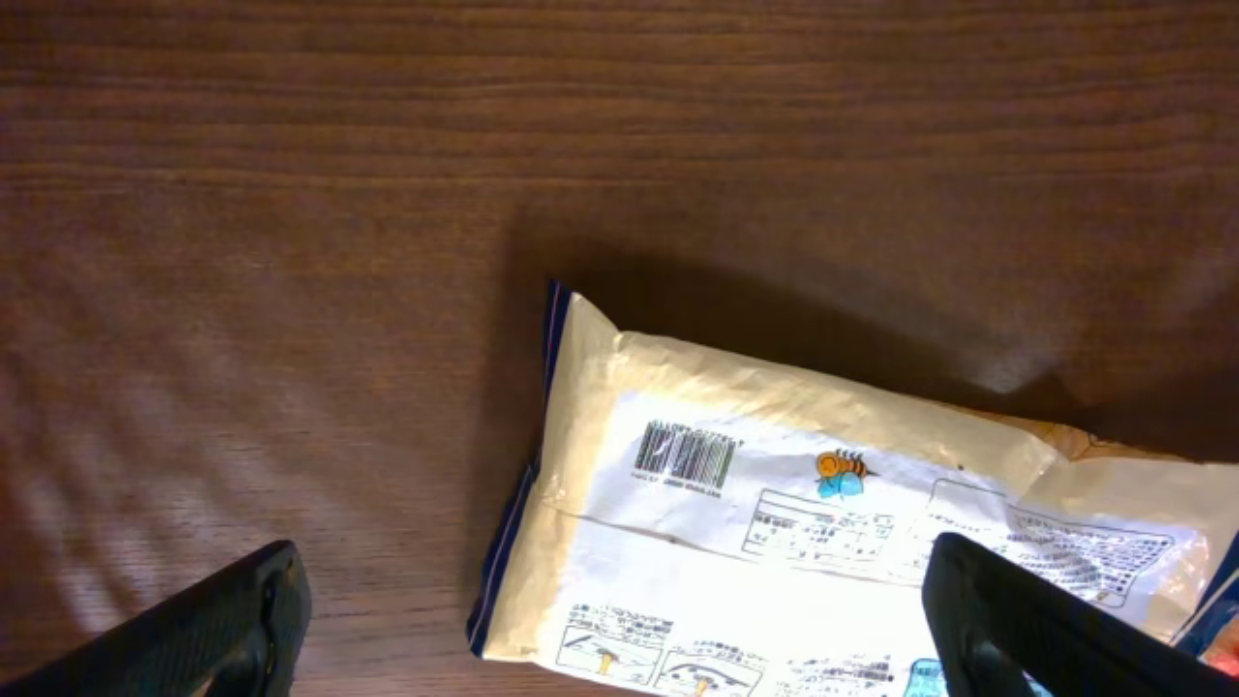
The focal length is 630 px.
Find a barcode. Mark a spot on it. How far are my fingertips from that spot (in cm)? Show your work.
Where the fingertips would meet: pixel (616, 572), depth: about 9.5 cm
Barcode: pixel (686, 454), depth: about 17.1 cm
Forward = object depth - fingertip depth = 17.1 - 9.5 = 7.6 cm
Right of the fingertips: about 1.8 cm
Down from the fingertips: about -0.6 cm
Straight-line distance = sqrt(forward^2 + right^2 + down^2) = sqrt(7.6^2 + 1.8^2 + (-0.6)^2) = 7.8 cm
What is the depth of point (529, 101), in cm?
17.3
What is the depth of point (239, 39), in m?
0.165
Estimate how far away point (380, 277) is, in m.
0.186
